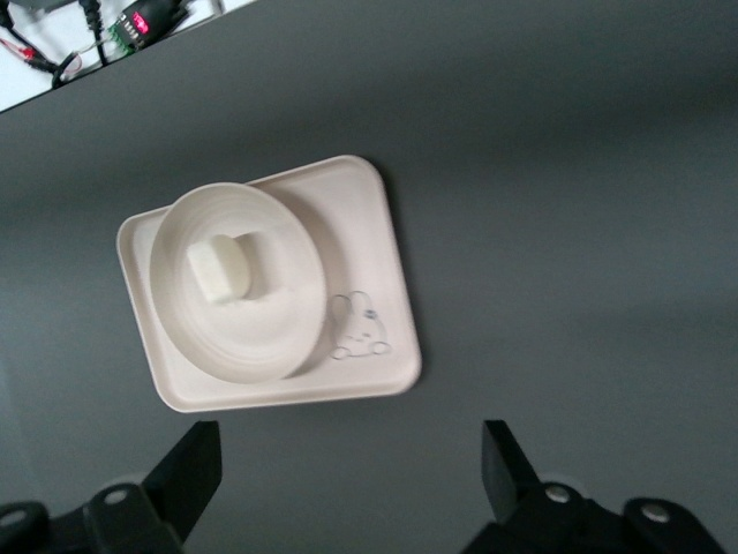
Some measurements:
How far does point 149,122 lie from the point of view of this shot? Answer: About 444 millimeters from the camera.
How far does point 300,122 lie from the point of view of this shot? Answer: About 400 millimeters from the camera.
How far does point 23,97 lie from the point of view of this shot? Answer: About 484 millimeters from the camera.
